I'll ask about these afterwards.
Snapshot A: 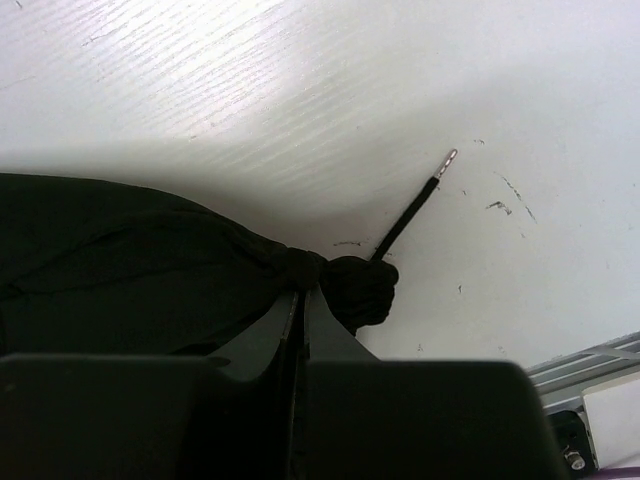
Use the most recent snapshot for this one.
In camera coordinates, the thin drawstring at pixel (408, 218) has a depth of 21.9 cm.
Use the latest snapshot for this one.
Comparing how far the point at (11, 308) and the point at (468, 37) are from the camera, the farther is the point at (11, 308).
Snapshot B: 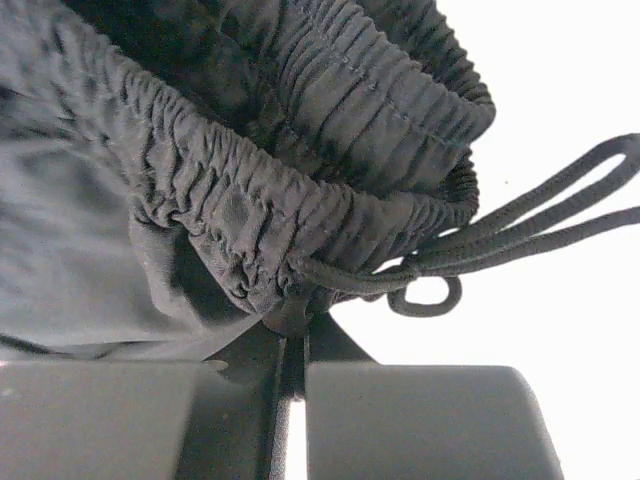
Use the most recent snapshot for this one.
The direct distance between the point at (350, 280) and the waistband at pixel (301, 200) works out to 2.4 cm.
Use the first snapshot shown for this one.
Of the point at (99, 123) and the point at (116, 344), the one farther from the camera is the point at (116, 344).
